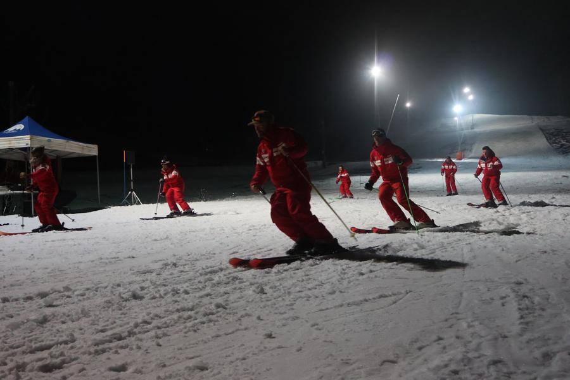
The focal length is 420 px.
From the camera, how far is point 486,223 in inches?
313

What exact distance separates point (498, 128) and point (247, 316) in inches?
1975

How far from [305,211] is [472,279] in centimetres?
210

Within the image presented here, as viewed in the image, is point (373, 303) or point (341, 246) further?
point (341, 246)

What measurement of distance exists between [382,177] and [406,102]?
59.4 meters

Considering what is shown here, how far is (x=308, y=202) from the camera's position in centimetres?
541

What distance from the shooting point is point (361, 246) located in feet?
20.0

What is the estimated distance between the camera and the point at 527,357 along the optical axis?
90.9 inches

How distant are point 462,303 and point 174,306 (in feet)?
7.64

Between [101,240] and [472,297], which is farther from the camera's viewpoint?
[101,240]

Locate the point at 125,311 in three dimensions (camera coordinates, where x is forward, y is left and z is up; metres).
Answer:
(3.36, 1.29, -0.98)

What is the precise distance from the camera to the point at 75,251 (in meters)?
6.29

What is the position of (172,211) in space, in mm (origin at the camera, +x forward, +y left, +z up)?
(11930, 3225, -627)

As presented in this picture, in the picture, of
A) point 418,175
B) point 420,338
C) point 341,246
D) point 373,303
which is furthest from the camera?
point 418,175

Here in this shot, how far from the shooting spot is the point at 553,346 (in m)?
2.43

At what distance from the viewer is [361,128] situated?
262 ft

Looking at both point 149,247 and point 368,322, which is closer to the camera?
point 368,322

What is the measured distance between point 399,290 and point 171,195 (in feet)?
31.1

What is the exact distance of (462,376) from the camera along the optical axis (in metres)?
2.13

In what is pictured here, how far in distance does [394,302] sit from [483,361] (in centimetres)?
114

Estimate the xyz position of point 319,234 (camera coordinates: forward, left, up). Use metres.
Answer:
(5.33, -0.44, -0.56)

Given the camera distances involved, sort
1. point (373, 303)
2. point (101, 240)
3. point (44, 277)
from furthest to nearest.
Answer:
point (101, 240), point (44, 277), point (373, 303)

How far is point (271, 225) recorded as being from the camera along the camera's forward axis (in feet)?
28.9
